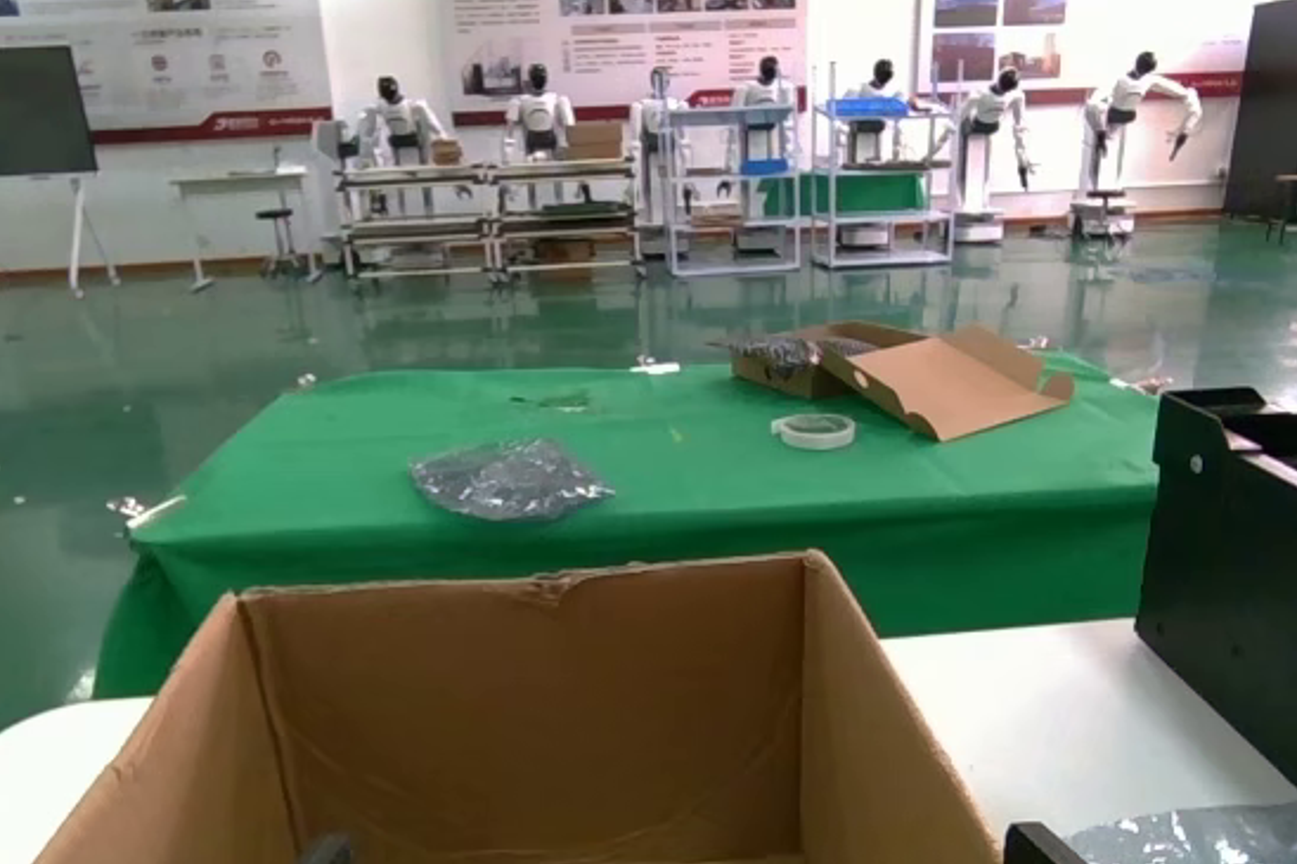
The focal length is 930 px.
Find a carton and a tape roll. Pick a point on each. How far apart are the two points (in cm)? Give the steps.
Carton: pixel (950, 387), depth ~ 114.3 cm
Tape roll: pixel (812, 434), depth ~ 104.6 cm
Difference in the image plane ~ 19.7 cm
Depth difference = 114.3 - 104.6 = 9.7 cm
Total distance = sqrt(difference in the image plane**2 + depth difference**2) = sqrt(19.7**2 + 9.7**2) = 22.0 cm
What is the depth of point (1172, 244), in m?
6.632
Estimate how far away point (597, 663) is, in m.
0.390
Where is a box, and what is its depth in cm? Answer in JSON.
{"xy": [656, 791], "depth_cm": 41.5}
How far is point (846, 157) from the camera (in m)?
6.258
